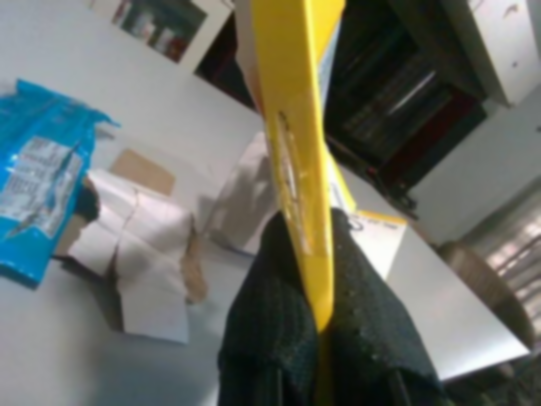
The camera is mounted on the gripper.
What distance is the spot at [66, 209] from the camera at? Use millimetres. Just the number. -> 180
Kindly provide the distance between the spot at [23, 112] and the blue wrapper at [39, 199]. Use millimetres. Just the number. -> 90
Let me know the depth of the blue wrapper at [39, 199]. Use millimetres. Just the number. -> 173
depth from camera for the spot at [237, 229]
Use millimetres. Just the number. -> 272
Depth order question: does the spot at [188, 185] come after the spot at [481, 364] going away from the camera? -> No
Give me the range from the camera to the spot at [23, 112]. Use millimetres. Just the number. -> 224
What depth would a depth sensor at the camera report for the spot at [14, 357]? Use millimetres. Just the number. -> 134
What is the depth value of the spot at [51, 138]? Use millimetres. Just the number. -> 213
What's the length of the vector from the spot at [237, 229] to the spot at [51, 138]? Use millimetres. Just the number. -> 141
